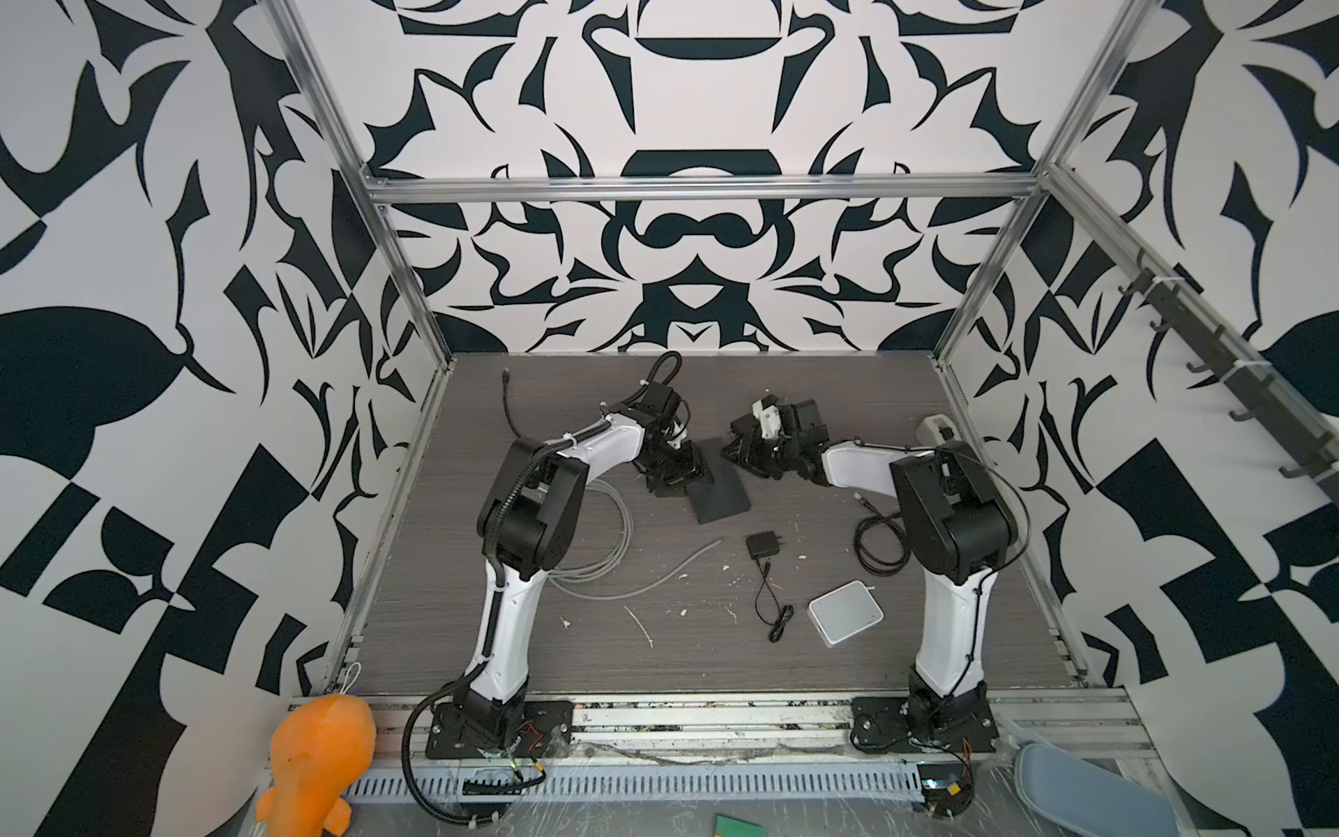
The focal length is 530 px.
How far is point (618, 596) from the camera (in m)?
0.874
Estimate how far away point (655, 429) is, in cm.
78.9
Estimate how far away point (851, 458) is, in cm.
71.3
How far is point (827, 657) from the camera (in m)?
0.826
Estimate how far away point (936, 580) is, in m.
0.587
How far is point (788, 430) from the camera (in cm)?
86.7
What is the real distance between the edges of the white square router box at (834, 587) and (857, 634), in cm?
7.6
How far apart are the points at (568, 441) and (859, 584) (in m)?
0.556
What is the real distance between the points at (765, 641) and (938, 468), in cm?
40.5
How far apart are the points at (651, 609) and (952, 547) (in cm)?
49.7
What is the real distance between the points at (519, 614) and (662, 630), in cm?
31.8
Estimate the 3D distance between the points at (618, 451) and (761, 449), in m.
0.317
